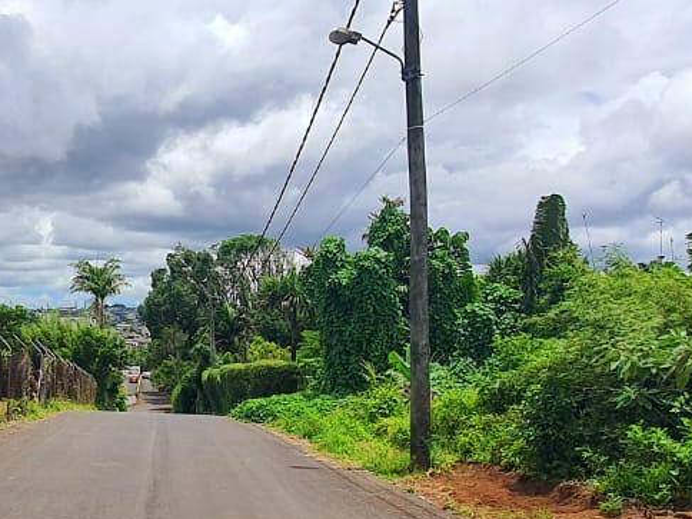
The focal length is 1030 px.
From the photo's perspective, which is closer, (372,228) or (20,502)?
(20,502)

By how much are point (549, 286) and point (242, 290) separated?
45.3 m

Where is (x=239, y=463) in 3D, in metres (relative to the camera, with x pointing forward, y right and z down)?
(16.00, -1.69, 3.21)

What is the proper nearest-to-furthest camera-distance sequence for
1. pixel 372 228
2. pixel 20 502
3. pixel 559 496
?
pixel 20 502 < pixel 559 496 < pixel 372 228

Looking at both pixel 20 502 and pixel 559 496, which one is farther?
pixel 559 496

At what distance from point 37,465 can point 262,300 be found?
54.4 meters

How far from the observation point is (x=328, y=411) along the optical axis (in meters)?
28.0

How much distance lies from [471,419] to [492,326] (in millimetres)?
15187

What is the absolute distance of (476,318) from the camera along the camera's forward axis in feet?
105

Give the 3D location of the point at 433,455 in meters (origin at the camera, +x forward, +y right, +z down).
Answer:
(15.94, 1.23, 2.96)

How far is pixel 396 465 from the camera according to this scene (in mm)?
15659

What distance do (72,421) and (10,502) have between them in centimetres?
1753

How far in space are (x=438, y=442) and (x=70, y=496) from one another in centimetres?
768

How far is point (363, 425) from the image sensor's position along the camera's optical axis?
905 inches

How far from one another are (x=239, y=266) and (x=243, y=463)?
59464mm

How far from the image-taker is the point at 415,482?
1423 cm

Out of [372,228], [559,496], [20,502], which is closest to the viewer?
[20,502]

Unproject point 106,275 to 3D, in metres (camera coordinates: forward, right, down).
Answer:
(76.50, -18.20, 1.08)

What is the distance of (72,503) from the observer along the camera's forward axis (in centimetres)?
1006

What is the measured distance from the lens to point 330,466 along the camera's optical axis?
16.7m

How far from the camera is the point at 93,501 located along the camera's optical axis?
34.1ft

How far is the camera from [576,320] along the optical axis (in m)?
14.1
